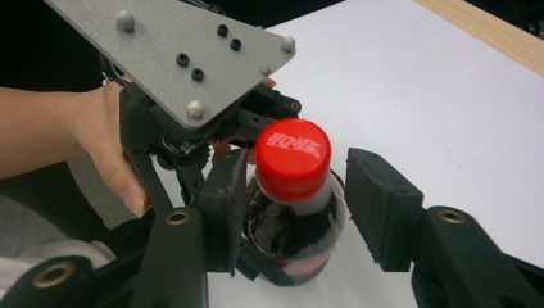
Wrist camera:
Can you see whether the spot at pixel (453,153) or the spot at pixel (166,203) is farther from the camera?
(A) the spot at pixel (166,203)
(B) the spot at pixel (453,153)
(B) the spot at pixel (453,153)
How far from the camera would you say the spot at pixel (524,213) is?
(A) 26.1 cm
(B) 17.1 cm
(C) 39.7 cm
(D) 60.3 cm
(A) 26.1 cm
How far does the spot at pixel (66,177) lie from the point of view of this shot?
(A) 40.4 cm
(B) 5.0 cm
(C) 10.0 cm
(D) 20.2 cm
(A) 40.4 cm
